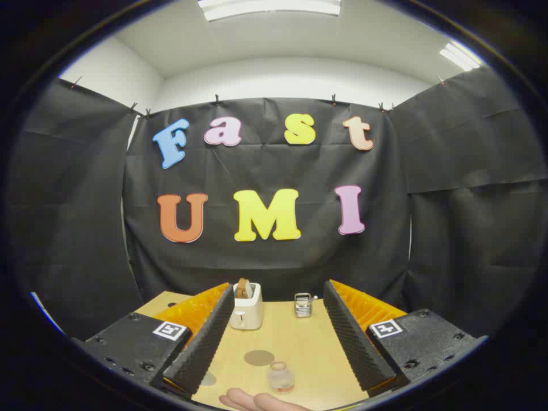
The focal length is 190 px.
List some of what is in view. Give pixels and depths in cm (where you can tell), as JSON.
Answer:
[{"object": "white toaster", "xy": [246, 311], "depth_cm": 53.6}, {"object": "small clear bottle", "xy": [281, 377]}, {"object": "round brown coaster", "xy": [259, 358]}, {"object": "small shiny cup", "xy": [302, 305], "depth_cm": 67.3}, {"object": "wooden table", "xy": [306, 348], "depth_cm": 42.4}]

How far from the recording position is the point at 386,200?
0.984 m

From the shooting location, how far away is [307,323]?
592 millimetres

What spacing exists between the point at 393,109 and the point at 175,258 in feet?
6.006

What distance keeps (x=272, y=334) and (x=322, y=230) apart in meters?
0.625

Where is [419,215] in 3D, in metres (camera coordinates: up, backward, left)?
(-0.060, -0.894, -0.891)

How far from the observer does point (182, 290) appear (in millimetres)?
870

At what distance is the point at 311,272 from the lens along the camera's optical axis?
0.908 m

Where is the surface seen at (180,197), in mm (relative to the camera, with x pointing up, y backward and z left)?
(53, -953, 520)

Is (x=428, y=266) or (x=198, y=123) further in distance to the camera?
(x=198, y=123)

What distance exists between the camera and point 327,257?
92.1 centimetres

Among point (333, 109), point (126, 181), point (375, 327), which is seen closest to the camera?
point (375, 327)

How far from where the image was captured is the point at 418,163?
2.842ft

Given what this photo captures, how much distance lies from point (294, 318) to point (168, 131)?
141.3 cm

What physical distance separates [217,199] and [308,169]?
0.526 m

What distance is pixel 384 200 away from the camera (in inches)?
38.76

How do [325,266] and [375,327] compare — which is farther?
[325,266]

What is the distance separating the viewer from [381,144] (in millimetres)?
1020
